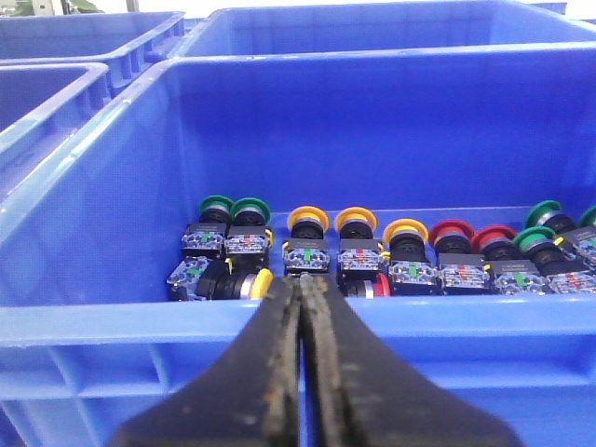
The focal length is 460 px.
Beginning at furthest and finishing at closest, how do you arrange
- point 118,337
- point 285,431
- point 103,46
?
point 103,46
point 118,337
point 285,431

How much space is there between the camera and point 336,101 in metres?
0.403

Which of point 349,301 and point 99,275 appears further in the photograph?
point 99,275

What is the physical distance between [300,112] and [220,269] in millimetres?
157

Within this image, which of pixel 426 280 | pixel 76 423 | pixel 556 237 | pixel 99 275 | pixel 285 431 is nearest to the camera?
pixel 285 431

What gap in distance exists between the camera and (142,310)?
136 millimetres

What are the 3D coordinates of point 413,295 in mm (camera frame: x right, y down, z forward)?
(86, 68, 343)

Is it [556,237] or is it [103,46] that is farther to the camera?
[103,46]

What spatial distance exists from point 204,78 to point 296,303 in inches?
12.93

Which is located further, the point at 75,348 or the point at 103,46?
the point at 103,46

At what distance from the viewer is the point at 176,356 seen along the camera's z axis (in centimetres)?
14.0

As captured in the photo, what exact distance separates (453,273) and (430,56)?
0.179 meters

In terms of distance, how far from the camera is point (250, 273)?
344mm

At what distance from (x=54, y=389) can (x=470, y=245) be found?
316mm

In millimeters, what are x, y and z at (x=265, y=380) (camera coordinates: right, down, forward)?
(-5, 26, 70)

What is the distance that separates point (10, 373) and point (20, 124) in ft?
0.600

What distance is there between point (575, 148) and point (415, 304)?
1.199ft

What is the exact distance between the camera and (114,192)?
0.884ft

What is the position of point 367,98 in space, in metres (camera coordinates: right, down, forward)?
(0.060, -0.093, 0.402)

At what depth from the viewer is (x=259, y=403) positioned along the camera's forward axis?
0.062 metres

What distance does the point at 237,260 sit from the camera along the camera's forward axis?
369 mm

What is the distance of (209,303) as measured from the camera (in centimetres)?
13.7

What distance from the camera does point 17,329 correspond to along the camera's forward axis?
132 mm
